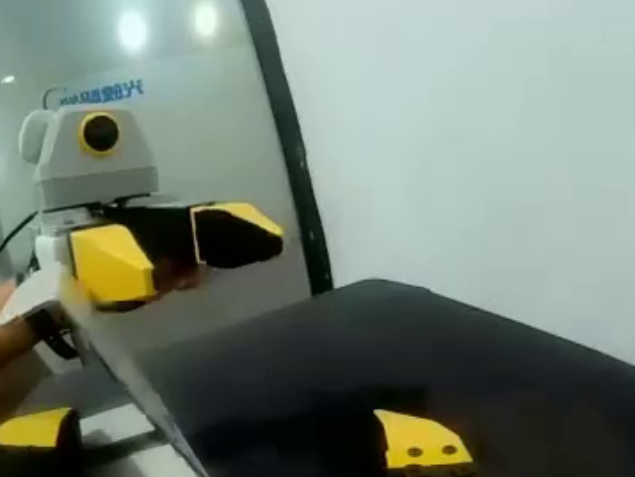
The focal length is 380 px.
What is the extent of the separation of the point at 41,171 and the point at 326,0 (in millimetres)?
652

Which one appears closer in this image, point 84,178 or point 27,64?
point 84,178

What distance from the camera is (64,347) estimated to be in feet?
0.801

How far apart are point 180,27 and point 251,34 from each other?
0.184 meters

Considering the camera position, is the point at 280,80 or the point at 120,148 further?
the point at 280,80

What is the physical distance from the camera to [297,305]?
0.682 m

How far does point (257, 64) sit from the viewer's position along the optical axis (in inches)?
34.69

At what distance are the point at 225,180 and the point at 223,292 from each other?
0.280 meters

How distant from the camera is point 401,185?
0.640 metres

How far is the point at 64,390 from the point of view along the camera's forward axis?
1.468ft

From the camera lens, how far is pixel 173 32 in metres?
0.776

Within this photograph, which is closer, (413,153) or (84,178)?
(84,178)

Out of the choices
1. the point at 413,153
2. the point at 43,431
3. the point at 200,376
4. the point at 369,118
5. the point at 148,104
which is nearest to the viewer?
the point at 43,431

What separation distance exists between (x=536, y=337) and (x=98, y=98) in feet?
3.106

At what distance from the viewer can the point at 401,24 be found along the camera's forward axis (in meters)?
0.500

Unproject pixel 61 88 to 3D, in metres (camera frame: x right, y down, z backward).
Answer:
(-0.573, -0.362, -0.672)

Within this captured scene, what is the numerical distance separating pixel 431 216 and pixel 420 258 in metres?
0.087

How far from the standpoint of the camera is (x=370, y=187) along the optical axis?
72.5 centimetres

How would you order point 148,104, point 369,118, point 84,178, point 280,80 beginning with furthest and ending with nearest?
point 280,80, point 148,104, point 369,118, point 84,178

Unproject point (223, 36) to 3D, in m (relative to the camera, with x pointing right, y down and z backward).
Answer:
(-0.214, -0.515, -0.833)

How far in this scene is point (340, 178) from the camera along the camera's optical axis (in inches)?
32.06

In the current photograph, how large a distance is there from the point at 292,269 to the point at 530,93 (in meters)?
0.750

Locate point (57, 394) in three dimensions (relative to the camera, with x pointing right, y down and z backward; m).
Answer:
(-0.381, 0.244, -0.434)
